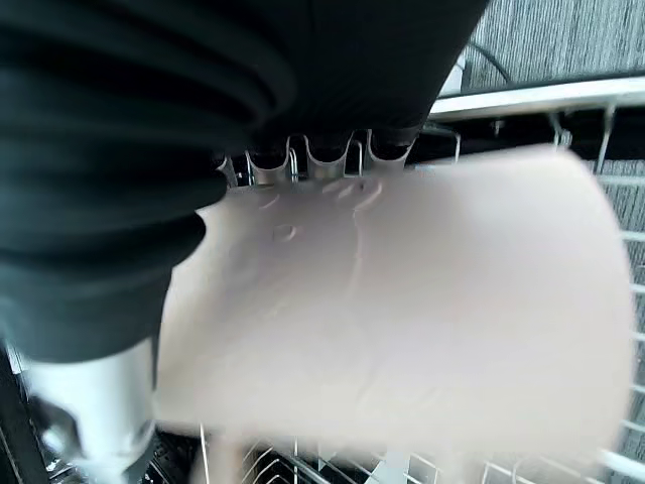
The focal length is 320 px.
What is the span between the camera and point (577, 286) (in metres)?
0.067

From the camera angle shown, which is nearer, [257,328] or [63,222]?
[63,222]

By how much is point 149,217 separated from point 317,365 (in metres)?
0.047

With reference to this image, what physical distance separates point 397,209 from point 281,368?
0.050 m

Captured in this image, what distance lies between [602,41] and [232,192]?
600mm

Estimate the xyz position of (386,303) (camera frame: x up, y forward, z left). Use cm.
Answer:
(-1.0, 7.3, -1.8)

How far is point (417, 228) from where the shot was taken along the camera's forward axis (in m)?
0.080

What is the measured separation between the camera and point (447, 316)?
0.069 m

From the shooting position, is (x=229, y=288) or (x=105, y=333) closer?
(x=105, y=333)

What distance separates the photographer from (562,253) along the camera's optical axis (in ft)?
0.229

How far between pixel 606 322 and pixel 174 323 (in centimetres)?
9.7

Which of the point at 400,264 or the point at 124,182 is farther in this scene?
the point at 400,264

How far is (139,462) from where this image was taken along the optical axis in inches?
3.18

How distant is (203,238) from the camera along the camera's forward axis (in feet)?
0.217

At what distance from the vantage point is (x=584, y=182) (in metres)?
0.075

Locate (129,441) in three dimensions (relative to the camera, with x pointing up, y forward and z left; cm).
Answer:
(-4.4, 7.7, 4.2)

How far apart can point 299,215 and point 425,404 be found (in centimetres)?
5.7

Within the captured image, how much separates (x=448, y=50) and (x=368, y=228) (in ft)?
0.136

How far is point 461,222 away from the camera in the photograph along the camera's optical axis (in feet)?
0.256

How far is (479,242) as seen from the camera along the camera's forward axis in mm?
74

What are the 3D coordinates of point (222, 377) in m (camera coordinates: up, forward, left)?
(-0.030, 0.079, 0.021)
